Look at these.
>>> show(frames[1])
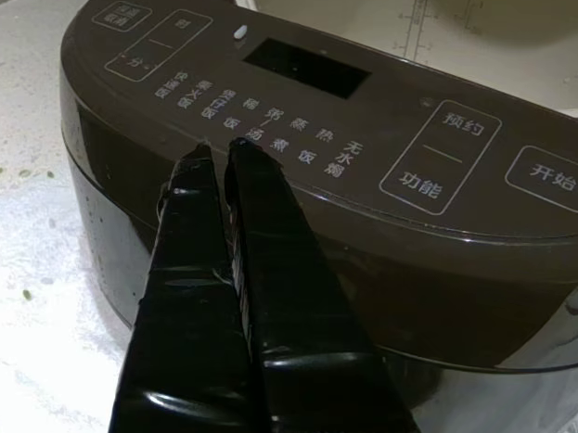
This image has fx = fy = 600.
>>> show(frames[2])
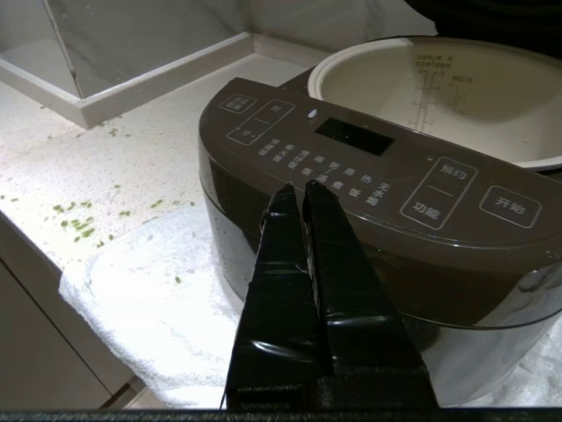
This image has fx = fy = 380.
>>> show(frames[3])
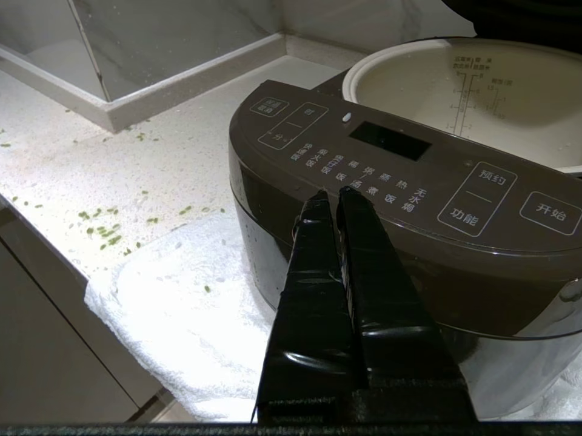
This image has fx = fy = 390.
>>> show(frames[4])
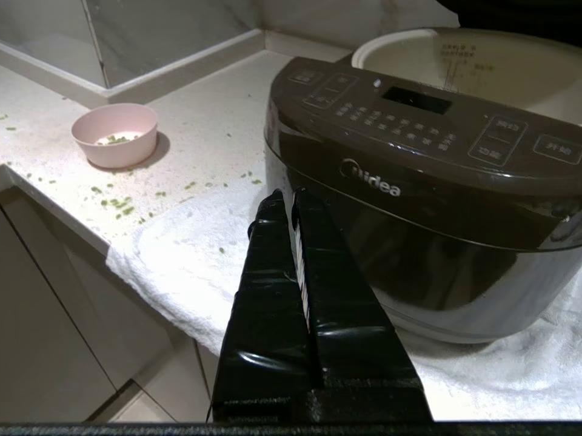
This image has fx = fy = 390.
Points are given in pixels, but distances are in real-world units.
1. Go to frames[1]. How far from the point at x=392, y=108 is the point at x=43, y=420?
24.0 centimeters
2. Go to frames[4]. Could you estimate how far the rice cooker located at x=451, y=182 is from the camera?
21.1 centimeters
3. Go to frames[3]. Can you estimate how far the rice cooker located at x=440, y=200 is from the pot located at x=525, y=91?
29.1 centimeters
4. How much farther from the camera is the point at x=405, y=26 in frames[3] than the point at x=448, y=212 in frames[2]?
48.3 centimeters
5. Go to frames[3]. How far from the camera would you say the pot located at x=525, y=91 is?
37.8 centimeters
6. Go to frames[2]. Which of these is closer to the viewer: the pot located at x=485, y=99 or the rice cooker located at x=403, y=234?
The rice cooker
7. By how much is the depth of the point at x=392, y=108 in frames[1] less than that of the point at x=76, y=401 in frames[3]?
65.0 centimeters
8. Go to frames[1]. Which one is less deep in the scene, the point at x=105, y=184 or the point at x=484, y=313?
The point at x=484, y=313
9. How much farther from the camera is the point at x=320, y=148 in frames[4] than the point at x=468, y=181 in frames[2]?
7.4 centimeters
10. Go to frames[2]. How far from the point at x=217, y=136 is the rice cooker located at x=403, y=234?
12.1 centimeters
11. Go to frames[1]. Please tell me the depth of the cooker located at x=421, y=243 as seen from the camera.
16.5 centimeters
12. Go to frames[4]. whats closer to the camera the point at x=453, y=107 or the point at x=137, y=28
The point at x=453, y=107
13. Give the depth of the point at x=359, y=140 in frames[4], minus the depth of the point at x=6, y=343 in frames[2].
-44.5 centimeters
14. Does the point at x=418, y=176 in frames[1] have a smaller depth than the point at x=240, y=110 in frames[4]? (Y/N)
Y
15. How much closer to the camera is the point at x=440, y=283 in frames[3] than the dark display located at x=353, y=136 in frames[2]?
4.8 centimeters
